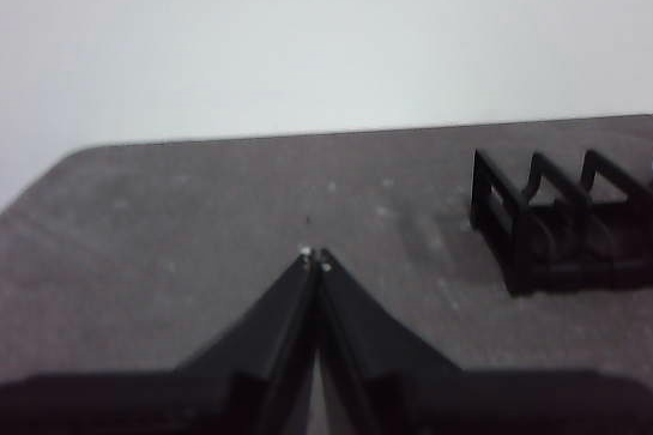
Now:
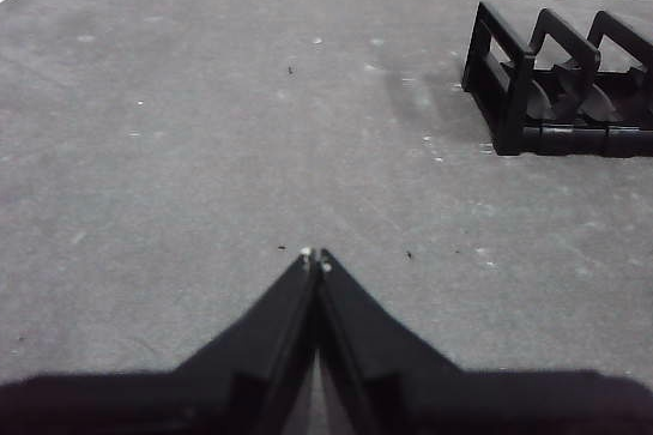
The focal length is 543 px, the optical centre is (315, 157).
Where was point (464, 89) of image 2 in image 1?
[473, 227]
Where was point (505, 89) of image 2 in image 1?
[508, 232]
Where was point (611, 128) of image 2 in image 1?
[615, 263]
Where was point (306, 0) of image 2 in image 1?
[319, 146]
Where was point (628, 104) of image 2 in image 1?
[629, 237]
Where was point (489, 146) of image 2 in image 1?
[502, 287]
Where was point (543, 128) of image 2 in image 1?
[550, 268]
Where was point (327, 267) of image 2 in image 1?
on the gripper
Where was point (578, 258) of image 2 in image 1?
hidden
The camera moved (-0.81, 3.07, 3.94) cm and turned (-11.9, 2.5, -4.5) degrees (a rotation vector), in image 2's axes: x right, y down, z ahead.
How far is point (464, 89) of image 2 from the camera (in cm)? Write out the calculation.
Same point in image 1: (473, 227)
Lens distortion: small
Without the rotation = (473, 227) rotated by (11.9, -2.5, 4.5) degrees = (445, 125)
Disparity in y = 125 - 89 = 36 px
Pixels from centre = 125 - 157 = -32 px
Depth = (focal length · move down - pixels from centre · move ahead) / disparity = (543 · 3.07 - (-32) · 3.94) / 36 = (1667.01 - (-126.08)) / 36 = 1793.09 / 36 = 49.8 cm
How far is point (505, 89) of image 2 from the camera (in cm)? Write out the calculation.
Same point in image 1: (508, 232)
Lens distortion: small
Without the rotation = (508, 232) rotated by (11.9, -2.5, 4.5) degrees = (478, 132)
Disparity in y = 132 - 89 = 43 px
Pixels from centre = 132 - 157 = -25 px
Depth = (focal length · move down - pixels from centre · move ahead) / disparity = (543 · 3.07 - (-25) · 3.94) / 43 = (1667.01 - (-98.5)) / 43 = 1765.51 / 43 = 41.1 cm
